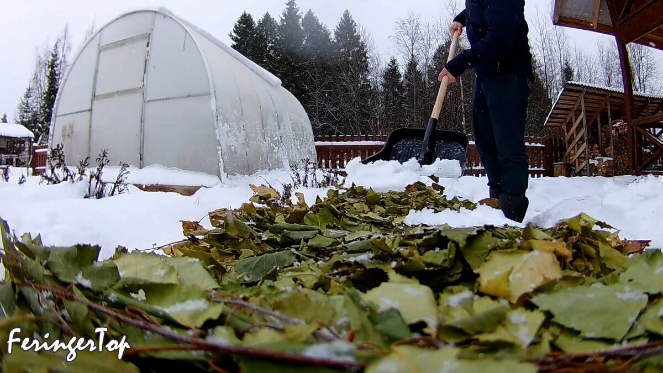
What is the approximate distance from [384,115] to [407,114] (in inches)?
49.5

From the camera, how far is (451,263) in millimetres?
848

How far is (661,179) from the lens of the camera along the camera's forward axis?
10.9 ft

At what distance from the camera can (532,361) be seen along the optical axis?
45 cm

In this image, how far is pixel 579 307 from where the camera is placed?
0.62 m

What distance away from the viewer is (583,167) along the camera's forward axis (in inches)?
477

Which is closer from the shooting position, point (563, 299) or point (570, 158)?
point (563, 299)

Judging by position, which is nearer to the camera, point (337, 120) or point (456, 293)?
point (456, 293)

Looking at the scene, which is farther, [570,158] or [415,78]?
[415,78]

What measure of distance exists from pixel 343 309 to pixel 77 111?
261 inches

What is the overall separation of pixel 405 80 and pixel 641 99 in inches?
471

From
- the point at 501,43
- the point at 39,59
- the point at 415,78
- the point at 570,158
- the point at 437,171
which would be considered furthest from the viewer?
the point at 39,59

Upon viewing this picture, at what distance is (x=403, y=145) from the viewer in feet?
15.1

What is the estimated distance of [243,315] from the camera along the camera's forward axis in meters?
0.58

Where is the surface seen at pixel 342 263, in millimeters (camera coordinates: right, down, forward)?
(25, 180, 906)

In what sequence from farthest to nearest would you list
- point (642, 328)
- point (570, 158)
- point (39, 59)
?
point (39, 59) > point (570, 158) > point (642, 328)

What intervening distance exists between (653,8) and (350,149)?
326 inches

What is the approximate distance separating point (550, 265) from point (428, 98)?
2090 cm

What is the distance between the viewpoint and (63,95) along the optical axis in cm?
621

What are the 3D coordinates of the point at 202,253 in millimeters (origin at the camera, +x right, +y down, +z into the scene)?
(-367, 192, 1099)

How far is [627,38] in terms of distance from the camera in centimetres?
557

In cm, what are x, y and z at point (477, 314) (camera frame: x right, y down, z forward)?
(23, 20, 60)

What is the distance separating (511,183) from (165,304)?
2205 millimetres
